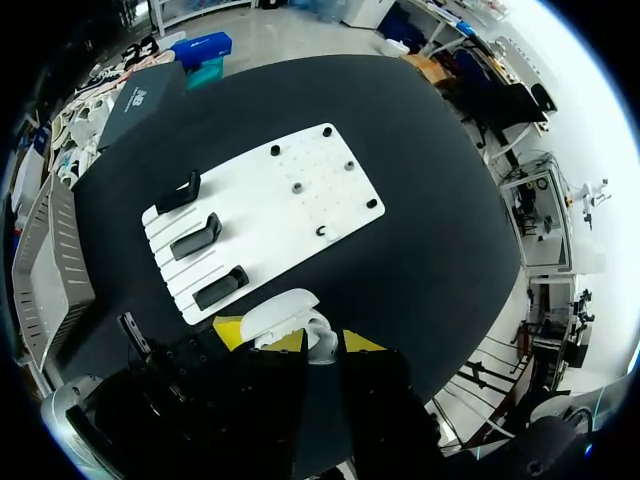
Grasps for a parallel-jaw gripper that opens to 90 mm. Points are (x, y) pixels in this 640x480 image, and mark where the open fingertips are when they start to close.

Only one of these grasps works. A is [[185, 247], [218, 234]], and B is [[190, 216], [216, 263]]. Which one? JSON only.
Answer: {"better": "B", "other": "too_narrow"}

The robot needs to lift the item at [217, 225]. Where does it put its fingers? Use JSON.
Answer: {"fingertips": [[193, 225], [210, 257]]}

